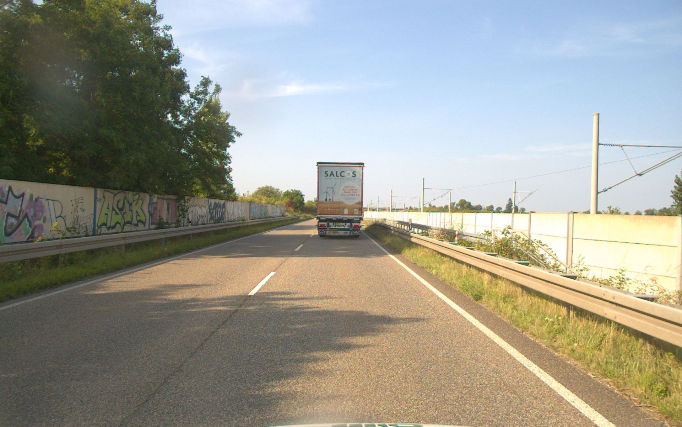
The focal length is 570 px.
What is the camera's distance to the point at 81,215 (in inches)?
765

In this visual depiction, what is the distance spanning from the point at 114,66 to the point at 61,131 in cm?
440

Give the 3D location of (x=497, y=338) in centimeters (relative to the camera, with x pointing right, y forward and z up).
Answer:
(186, 705, -150)

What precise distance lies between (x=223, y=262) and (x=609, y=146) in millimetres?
19386

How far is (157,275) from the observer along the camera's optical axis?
1330 centimetres

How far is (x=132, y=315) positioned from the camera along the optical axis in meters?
8.14

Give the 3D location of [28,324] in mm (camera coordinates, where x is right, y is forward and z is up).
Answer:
(-4138, 7469, -1414)

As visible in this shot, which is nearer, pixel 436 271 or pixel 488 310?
pixel 488 310

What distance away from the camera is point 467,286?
1083cm

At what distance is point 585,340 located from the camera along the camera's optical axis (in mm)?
6408

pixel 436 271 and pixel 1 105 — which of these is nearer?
pixel 436 271

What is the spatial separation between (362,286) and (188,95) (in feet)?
73.6

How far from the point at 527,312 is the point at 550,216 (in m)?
19.5

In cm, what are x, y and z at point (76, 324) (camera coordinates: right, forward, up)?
(-352, 749, -142)

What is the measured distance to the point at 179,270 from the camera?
14.4 metres

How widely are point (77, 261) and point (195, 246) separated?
326 inches

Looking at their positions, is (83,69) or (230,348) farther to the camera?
(83,69)

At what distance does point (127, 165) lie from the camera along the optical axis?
2053 cm

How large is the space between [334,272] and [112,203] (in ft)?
38.6

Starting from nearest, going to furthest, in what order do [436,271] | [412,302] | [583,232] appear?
[412,302]
[436,271]
[583,232]

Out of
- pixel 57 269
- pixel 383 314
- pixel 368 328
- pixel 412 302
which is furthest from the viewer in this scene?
pixel 57 269

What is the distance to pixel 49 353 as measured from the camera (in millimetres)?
5996

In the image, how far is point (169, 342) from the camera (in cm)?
656
